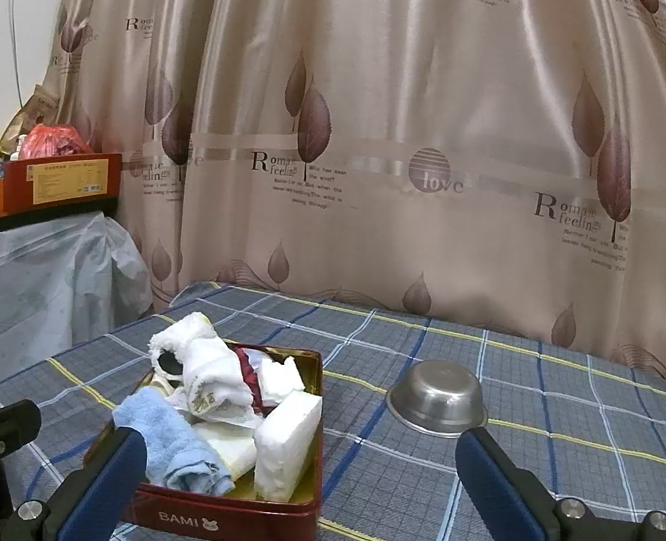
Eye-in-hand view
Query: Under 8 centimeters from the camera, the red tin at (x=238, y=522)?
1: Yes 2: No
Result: 2
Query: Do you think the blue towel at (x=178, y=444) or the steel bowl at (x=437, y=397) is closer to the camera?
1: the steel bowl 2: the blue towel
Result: 2
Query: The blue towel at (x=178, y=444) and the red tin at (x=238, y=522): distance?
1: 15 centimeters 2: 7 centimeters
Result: 2
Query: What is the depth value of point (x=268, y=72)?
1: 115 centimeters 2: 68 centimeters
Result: 2
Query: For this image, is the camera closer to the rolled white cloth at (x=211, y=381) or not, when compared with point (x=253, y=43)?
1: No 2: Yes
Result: 2
